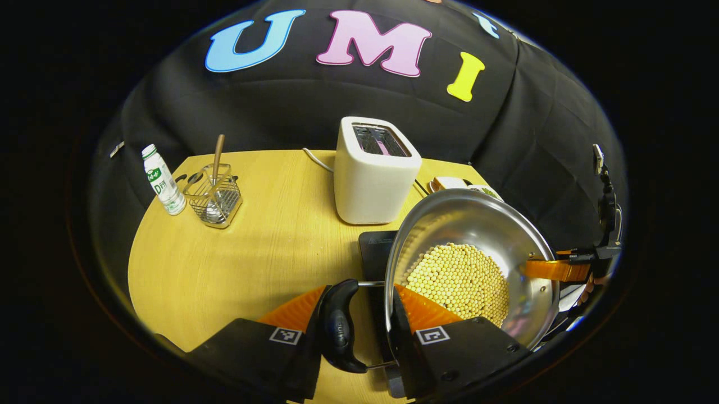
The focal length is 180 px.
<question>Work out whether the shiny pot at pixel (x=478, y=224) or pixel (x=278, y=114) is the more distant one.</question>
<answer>pixel (x=278, y=114)</answer>
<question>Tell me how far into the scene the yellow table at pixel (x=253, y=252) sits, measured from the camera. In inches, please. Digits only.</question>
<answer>10.8</answer>
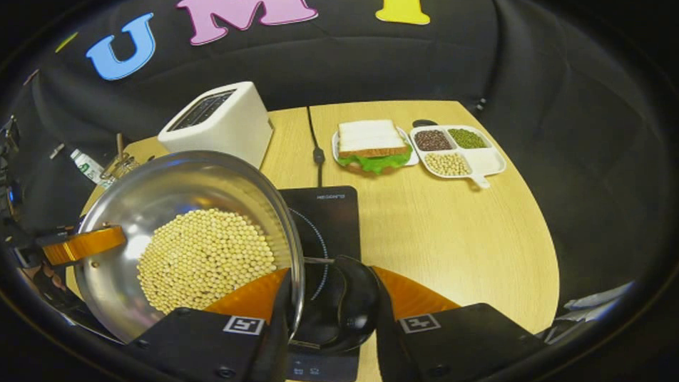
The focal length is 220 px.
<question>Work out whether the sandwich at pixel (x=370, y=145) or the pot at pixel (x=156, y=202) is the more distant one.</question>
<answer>sandwich</answer>
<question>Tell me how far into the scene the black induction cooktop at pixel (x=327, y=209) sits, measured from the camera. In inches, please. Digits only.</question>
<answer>9.7</answer>
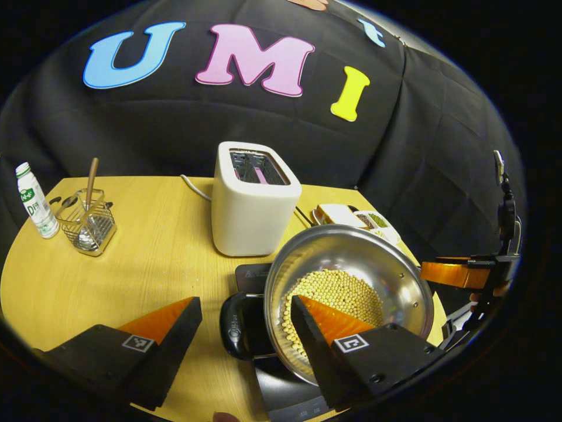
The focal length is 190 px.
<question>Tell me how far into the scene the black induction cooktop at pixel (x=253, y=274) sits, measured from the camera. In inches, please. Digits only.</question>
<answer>10.5</answer>
